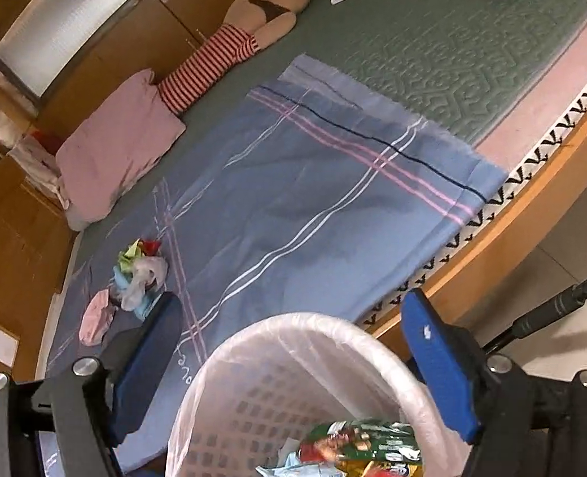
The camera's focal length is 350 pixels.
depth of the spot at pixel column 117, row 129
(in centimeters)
107.1 centimeters
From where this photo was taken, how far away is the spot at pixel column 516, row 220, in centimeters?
31.2 centimeters
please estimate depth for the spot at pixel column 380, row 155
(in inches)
16.6 inches
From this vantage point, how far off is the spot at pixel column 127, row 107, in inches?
42.8 inches
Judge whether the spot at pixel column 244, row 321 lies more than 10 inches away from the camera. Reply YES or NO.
YES
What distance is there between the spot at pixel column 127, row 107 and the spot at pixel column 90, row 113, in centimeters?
49.7 centimeters
